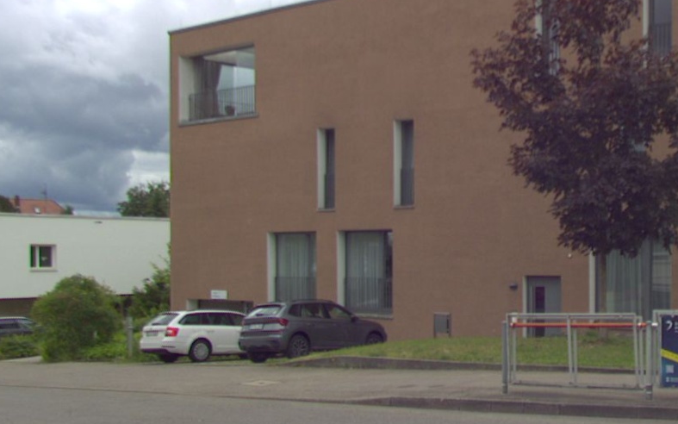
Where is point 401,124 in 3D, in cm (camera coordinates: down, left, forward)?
(-260, -192, 2651)

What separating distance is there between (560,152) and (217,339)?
12.6 m

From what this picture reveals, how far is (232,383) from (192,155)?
15.9 meters

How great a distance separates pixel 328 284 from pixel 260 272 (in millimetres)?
3104

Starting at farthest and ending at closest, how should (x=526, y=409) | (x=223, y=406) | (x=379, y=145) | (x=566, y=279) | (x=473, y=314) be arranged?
1. (x=379, y=145)
2. (x=473, y=314)
3. (x=566, y=279)
4. (x=223, y=406)
5. (x=526, y=409)

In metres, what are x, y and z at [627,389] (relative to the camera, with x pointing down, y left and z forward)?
(2.16, -3.62, 10.37)

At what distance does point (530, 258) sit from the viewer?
22960 mm

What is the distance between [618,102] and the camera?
15.4 meters

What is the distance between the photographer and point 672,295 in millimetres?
20267

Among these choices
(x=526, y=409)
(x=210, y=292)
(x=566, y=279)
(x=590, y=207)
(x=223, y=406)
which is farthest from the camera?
(x=210, y=292)

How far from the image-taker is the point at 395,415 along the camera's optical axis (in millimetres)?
11304

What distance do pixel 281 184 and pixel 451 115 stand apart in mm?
6969

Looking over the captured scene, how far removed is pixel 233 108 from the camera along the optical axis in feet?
104

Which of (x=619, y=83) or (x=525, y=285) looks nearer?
(x=619, y=83)

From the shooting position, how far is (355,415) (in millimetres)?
11428

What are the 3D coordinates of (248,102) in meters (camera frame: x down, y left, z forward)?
(-3.65, 3.03, 30.97)

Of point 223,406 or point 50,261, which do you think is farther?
point 50,261

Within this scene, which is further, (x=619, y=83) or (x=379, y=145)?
(x=379, y=145)

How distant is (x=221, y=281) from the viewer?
102ft

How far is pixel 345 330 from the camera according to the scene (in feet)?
73.4

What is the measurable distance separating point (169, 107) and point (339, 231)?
9321 mm

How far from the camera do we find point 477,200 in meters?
24.1

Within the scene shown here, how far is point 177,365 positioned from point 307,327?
505 cm
